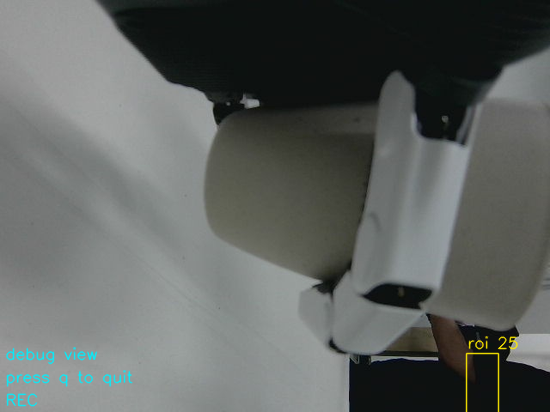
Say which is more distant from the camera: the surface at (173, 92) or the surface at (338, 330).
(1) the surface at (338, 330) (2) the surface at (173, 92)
(2) the surface at (173, 92)
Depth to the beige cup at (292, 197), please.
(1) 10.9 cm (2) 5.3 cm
(1) 10.9 cm
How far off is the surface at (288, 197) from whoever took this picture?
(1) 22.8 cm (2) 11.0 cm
(2) 11.0 cm
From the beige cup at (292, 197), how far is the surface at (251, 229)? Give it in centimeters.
1.8 cm.
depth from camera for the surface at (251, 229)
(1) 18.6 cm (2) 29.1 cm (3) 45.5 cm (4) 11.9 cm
(4) 11.9 cm
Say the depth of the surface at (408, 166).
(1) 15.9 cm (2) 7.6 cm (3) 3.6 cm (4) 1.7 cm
(2) 7.6 cm
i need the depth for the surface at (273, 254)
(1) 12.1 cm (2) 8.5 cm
(1) 12.1 cm
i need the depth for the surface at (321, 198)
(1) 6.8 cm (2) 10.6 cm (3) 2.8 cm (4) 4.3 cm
(2) 10.6 cm
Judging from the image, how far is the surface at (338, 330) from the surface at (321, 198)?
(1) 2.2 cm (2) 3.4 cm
(2) 3.4 cm
